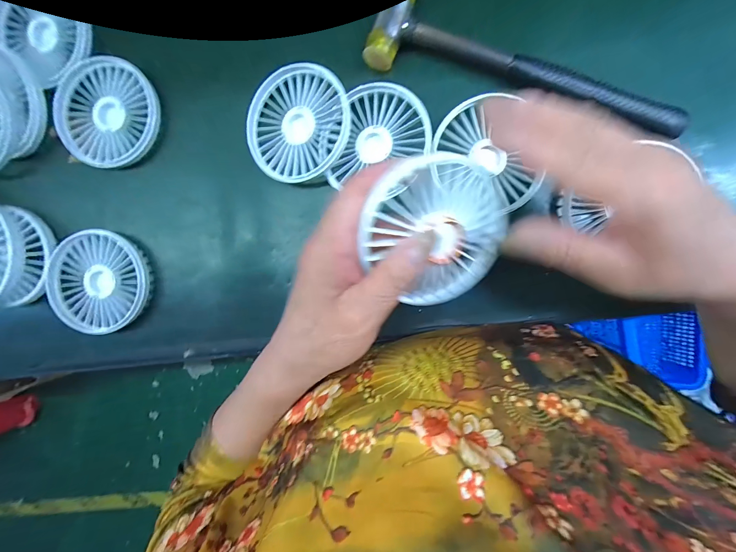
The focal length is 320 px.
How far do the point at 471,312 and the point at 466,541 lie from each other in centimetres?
18.4

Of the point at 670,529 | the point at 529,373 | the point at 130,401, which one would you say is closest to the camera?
the point at 670,529

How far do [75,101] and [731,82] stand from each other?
0.542 m

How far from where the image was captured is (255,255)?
0.280 meters

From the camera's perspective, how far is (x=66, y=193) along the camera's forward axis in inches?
12.03

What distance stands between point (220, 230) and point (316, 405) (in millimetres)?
170

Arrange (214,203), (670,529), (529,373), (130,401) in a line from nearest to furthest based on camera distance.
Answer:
(670,529) → (529,373) → (214,203) → (130,401)

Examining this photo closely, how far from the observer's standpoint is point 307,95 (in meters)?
0.255

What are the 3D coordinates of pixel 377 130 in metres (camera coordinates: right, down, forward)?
(0.008, -0.115, 0.251)

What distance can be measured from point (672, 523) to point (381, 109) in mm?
286

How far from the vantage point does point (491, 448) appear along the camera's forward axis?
0.509 feet

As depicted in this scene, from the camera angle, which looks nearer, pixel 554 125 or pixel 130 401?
pixel 554 125

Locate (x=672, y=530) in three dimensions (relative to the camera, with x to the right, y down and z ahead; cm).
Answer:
(12.0, 10.0, 12.5)

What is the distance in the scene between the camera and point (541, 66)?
0.235 metres

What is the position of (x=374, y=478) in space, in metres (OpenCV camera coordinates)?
(0.003, 0.099, 0.155)

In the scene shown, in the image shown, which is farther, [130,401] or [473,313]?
[130,401]

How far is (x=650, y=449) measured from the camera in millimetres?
145

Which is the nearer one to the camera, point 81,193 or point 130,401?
point 81,193

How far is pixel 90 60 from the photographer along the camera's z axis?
0.275 meters

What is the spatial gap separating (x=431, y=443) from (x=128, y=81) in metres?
0.371

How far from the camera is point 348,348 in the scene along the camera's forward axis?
6.48 inches

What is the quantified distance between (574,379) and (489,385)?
0.046 metres

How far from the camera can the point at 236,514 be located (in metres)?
0.179
